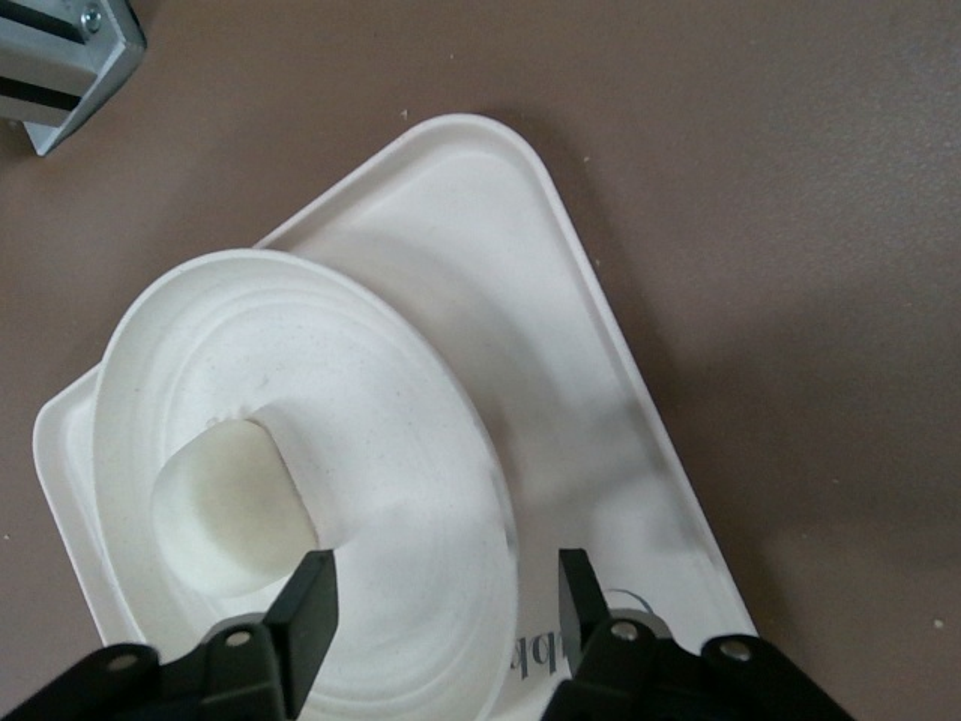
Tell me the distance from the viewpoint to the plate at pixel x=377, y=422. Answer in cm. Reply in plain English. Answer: Measured from the camera, the plate is 20.9 cm away.
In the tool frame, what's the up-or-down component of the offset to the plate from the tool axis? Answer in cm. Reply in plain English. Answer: In the tool frame, the up-or-down offset from the tool line to the plate is 3.3 cm up.
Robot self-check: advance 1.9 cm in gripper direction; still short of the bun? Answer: yes
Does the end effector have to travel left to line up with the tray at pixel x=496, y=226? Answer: no
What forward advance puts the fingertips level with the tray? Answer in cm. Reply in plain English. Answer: The axial distance from the jaws to the tray is 2.9 cm.
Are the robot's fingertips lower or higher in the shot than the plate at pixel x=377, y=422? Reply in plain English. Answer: In the shot, the robot's fingertips appear lower than the plate at pixel x=377, y=422.
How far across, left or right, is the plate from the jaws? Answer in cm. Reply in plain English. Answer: Seen from the wrist camera, the plate is offset from the fingertips by 2.7 cm left.
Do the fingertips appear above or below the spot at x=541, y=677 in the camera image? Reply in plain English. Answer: The fingertips appear above the spot at x=541, y=677 in the camera image.
